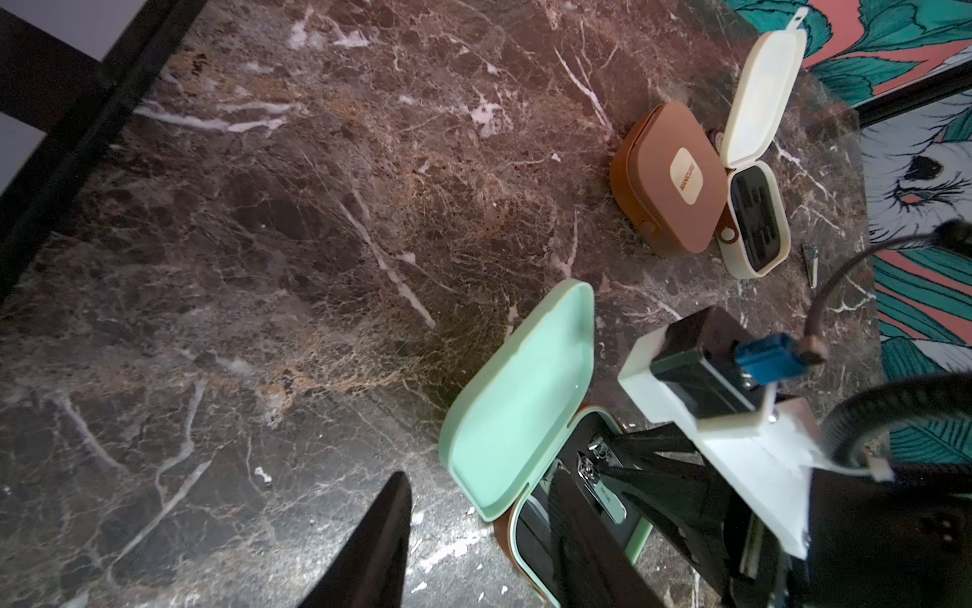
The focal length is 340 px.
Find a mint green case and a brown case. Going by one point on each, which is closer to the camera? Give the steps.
Mint green case: at (501, 473), depth: about 18.8 cm
Brown case: at (676, 224), depth: about 28.1 cm
Compare the depths: 18.8 < 28.1
Answer: mint green case
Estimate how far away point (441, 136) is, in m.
0.222
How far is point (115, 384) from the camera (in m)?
0.143
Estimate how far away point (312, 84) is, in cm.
18.9
